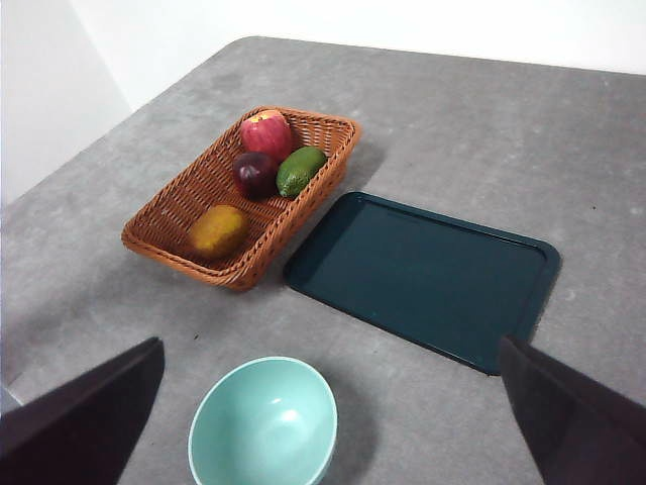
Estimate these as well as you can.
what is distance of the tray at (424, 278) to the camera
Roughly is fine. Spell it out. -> forty-eight centimetres
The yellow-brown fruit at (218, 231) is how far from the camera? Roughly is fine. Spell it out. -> fifty-three centimetres
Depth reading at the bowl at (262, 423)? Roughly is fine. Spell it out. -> forty-one centimetres
